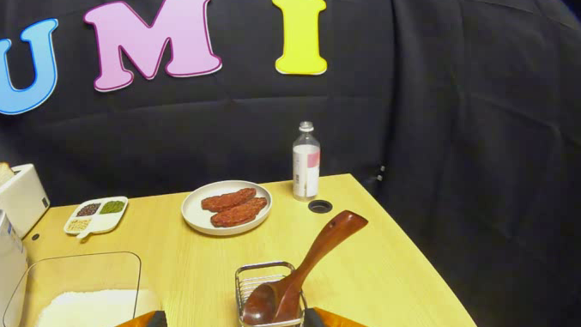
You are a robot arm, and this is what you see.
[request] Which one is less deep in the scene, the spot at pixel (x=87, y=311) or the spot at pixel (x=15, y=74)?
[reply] spot at pixel (x=87, y=311)
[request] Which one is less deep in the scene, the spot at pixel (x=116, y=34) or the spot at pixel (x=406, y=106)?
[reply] spot at pixel (x=116, y=34)
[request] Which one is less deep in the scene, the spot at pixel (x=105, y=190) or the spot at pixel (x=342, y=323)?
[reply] spot at pixel (x=342, y=323)
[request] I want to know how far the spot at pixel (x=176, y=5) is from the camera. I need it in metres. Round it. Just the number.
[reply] 0.60
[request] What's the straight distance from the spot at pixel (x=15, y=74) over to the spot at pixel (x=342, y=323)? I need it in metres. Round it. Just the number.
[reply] 0.97
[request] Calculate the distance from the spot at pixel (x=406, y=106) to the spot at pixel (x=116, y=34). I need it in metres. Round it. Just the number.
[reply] 0.91
